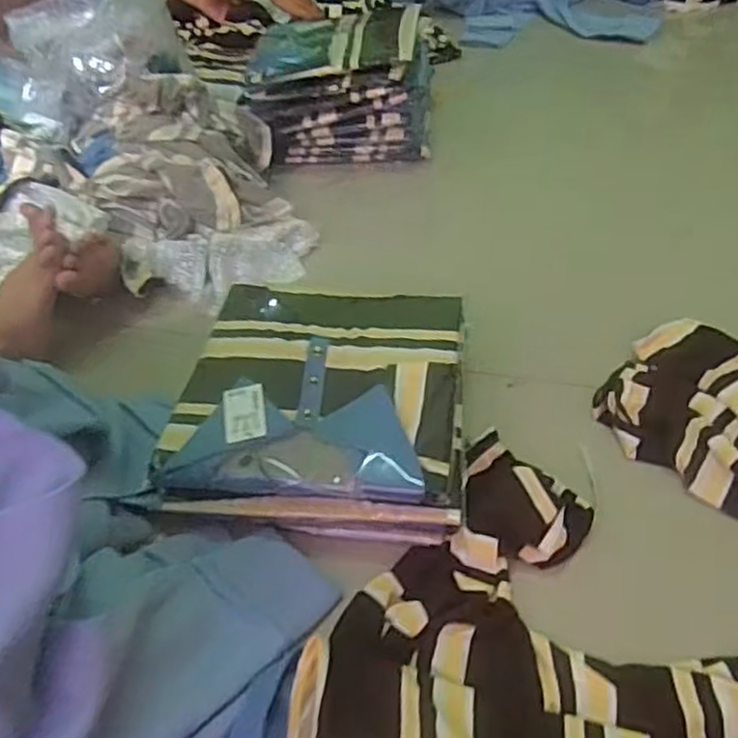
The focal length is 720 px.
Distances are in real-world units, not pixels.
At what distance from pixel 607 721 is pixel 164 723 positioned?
0.310 m

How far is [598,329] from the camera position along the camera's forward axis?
823 millimetres

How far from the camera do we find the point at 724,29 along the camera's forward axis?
1.589m

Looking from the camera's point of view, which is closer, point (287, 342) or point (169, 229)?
point (287, 342)

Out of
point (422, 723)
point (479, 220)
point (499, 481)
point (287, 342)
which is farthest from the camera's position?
point (479, 220)

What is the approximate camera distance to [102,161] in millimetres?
1034

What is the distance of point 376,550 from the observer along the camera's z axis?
25.50 inches

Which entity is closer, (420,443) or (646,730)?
(646,730)

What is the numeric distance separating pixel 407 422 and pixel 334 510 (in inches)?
3.91

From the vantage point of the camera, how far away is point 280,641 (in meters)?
0.579

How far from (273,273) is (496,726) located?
0.604 metres

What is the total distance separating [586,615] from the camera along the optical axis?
23.08 inches

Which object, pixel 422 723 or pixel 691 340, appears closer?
pixel 422 723

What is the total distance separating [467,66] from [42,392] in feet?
3.799

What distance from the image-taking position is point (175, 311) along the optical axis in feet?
2.977

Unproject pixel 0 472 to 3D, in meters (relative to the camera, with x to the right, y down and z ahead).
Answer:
(-0.215, 0.060, 0.425)

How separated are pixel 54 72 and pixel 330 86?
0.514 meters

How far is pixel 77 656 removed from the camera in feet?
1.506

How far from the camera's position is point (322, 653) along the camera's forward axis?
53.3 centimetres

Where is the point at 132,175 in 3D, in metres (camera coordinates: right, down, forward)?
(-0.331, -0.272, 0.996)

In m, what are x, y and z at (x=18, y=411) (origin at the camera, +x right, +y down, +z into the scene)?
(-0.278, 0.033, 0.576)

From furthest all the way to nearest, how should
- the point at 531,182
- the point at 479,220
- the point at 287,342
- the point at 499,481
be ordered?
the point at 531,182
the point at 479,220
the point at 287,342
the point at 499,481

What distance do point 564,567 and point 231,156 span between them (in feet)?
2.413
